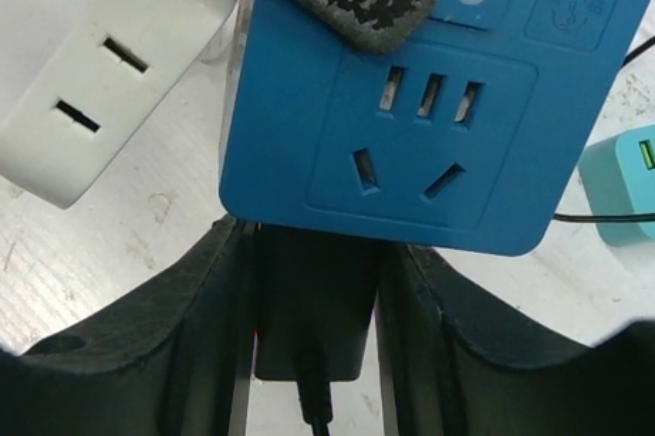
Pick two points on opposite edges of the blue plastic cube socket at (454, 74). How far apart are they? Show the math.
Real size ≈ 5.6 cm
Endpoints: (250, 20), (597, 113)
Size in the image = sqrt((597 - 250)^2 + (113 - 20)^2) = 359 px
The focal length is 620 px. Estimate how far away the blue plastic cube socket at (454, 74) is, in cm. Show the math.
Distance = focal length * real size / size in the image = 620 * 5.6 / 359 = 9.7 cm
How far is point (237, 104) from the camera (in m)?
0.091
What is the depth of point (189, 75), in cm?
27.9
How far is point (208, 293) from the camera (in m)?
0.095
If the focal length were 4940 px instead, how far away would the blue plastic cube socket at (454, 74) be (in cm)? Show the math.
Distance = focal length * real size / size in the image = 4940 * 5.6 / 359 = 77.1 cm
